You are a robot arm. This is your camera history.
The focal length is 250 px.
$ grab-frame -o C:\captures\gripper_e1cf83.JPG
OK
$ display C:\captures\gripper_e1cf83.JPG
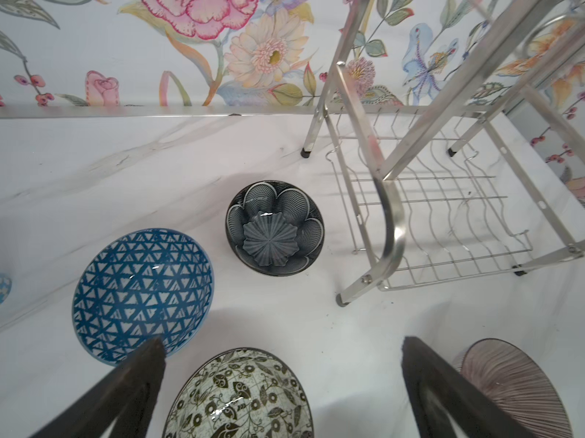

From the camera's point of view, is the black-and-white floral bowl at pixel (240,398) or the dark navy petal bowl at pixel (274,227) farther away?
dark navy petal bowl
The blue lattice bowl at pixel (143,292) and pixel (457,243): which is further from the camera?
pixel (457,243)
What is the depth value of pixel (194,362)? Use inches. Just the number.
10.1
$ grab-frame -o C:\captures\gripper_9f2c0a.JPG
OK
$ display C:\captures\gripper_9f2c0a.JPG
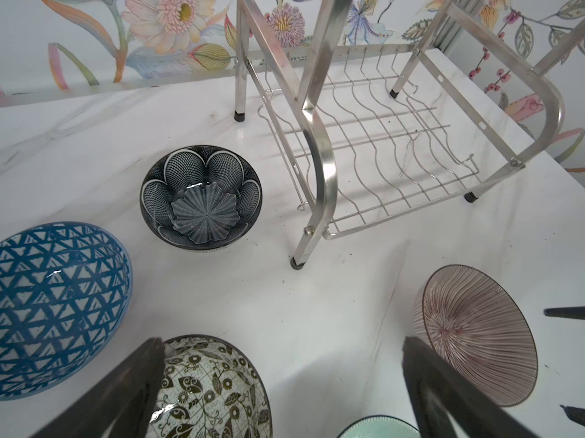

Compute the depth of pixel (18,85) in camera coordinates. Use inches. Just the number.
12.7
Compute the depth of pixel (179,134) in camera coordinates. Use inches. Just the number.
13.2
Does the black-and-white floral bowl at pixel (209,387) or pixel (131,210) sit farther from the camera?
pixel (131,210)
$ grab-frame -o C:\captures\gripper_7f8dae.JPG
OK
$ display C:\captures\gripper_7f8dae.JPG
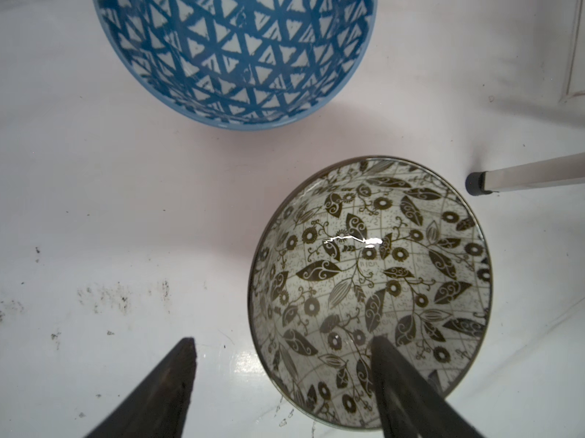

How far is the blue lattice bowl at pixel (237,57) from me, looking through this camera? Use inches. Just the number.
5.7
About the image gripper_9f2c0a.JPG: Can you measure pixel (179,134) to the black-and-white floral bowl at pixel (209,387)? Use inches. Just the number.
11.3
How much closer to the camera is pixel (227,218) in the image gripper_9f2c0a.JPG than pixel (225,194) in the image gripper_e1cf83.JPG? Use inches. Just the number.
2.8
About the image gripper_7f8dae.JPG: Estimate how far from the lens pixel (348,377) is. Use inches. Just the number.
5.3
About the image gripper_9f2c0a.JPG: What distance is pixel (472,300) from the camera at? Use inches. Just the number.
11.2
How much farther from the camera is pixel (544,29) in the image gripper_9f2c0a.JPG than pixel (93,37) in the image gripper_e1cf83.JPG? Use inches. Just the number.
7.5
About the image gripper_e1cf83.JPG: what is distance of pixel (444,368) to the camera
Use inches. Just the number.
3.1
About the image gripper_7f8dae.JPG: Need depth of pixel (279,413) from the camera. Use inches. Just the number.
6.6
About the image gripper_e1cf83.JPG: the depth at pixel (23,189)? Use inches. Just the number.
11.4
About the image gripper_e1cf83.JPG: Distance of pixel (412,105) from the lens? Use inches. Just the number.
23.3
